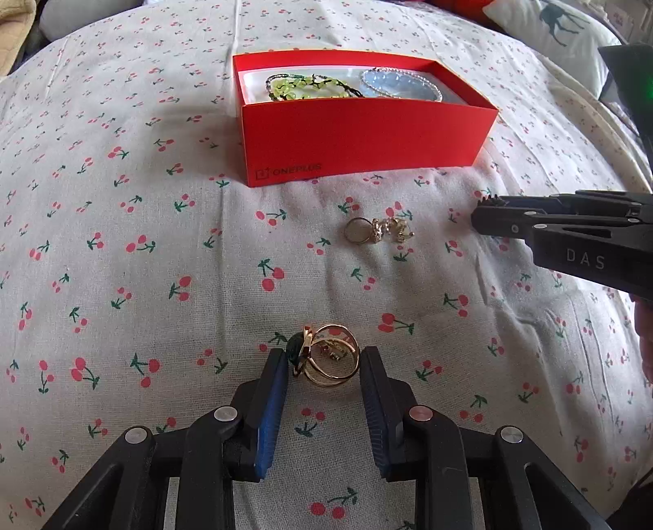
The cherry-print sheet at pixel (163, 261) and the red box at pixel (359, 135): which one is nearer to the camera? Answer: the cherry-print sheet
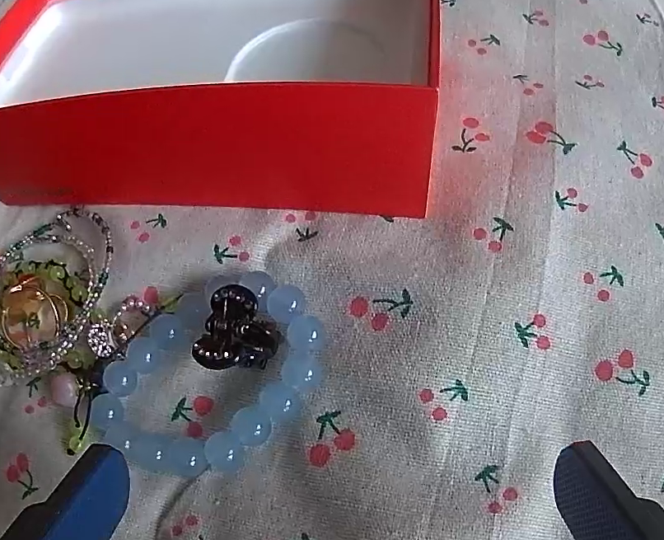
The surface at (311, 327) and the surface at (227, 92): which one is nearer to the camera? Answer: the surface at (227, 92)
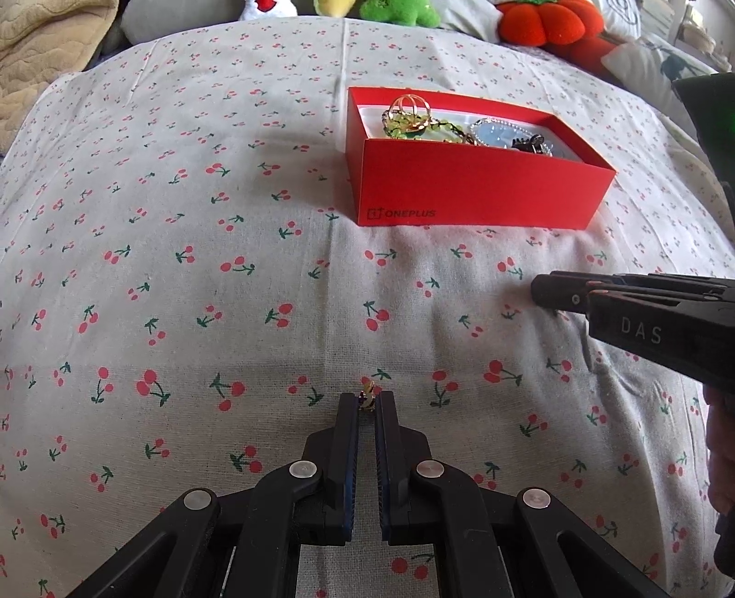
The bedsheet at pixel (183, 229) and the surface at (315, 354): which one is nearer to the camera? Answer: the surface at (315, 354)
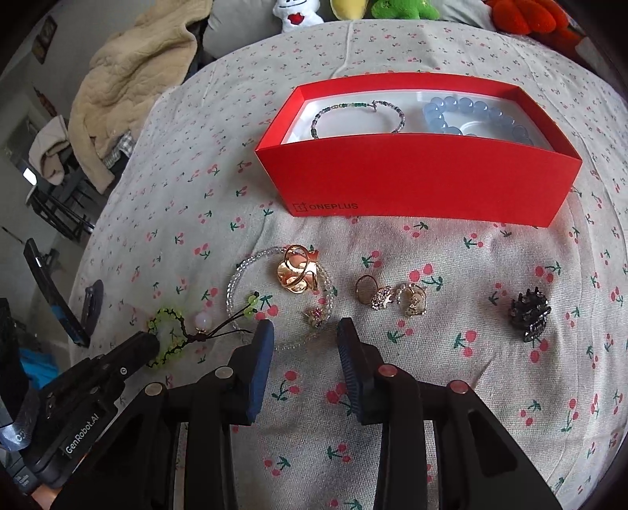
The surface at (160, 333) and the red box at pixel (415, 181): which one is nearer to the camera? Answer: the red box at pixel (415, 181)
